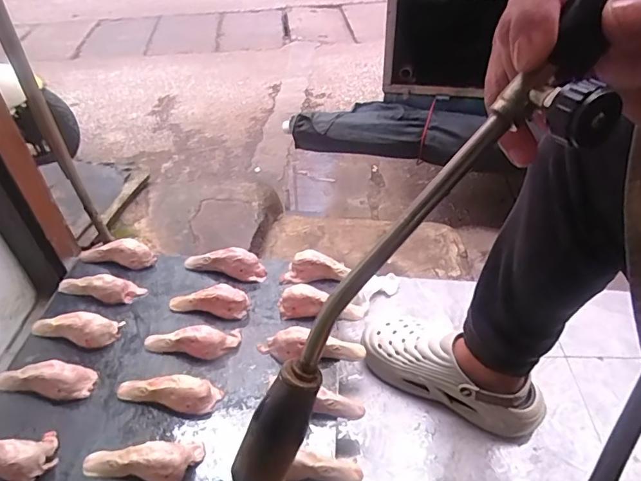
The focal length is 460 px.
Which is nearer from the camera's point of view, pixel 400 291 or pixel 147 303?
pixel 147 303

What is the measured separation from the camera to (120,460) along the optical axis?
0.560m

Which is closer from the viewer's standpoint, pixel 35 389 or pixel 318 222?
pixel 35 389

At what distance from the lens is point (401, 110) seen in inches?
53.12

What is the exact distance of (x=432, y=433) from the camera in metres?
0.670

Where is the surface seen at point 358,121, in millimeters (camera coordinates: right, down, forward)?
(114, -355, 1383)

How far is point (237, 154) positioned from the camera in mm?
2150

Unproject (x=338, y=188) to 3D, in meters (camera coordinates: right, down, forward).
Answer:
(0.076, -0.215, 1.930)

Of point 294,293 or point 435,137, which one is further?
point 435,137

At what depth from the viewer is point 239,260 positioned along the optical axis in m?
0.790

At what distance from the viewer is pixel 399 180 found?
196.7 cm

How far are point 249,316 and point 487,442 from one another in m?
0.402

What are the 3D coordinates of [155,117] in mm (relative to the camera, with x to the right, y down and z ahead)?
(-864, -642, 2431)

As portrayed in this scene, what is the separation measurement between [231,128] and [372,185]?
83.6 cm

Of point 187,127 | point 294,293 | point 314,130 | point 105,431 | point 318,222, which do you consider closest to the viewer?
point 105,431

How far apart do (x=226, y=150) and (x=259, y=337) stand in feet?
5.160

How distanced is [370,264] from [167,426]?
53.1 cm

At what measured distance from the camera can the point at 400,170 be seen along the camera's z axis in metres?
2.014

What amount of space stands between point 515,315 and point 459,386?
171mm

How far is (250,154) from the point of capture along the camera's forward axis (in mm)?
2165

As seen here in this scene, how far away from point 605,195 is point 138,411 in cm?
61.8

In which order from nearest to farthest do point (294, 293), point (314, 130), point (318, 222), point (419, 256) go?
point (294, 293)
point (419, 256)
point (318, 222)
point (314, 130)

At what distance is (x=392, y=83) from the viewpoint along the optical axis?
1332 millimetres
